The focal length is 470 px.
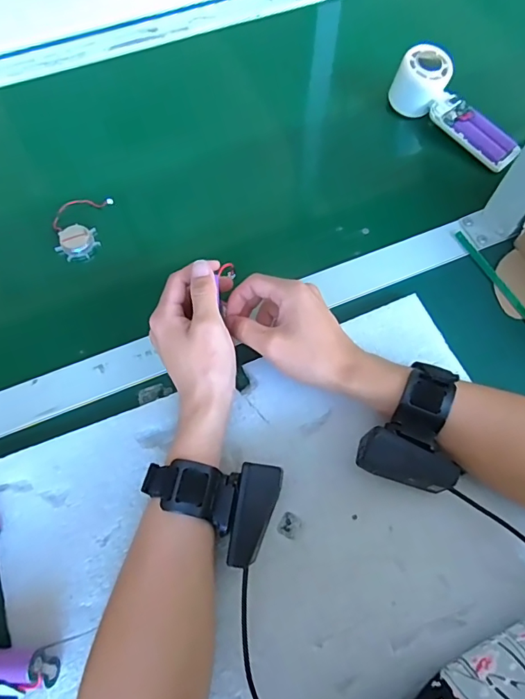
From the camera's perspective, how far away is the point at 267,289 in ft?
1.219

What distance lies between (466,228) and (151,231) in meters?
0.653

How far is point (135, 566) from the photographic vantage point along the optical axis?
309 mm

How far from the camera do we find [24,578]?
35.5 cm

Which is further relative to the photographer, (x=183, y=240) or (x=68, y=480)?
(x=183, y=240)

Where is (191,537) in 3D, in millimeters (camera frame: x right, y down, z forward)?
(-47, 124, 317)

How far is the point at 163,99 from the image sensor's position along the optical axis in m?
0.830

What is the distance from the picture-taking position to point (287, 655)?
33.1 cm

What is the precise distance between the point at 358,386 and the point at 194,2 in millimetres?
604

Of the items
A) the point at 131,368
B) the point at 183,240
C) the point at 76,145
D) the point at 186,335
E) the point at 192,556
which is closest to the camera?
the point at 192,556

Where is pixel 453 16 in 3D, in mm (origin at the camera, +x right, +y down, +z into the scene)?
(423, -739, 991)

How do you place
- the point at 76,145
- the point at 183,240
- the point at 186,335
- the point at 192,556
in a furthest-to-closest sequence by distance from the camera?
the point at 183,240
the point at 76,145
the point at 186,335
the point at 192,556

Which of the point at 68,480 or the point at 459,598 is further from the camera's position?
the point at 68,480

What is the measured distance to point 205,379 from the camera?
1.138ft

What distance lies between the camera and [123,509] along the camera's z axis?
37.1 cm

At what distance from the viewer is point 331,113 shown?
0.808m

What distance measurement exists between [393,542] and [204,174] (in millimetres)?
777

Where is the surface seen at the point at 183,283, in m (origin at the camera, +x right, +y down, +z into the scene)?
(-0.063, -0.054, 0.372)

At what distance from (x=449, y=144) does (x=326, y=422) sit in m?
0.371

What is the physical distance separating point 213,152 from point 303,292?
2.120 feet

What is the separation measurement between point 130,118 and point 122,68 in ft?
0.266

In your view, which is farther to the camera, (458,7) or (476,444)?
(458,7)

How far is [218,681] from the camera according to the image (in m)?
0.329
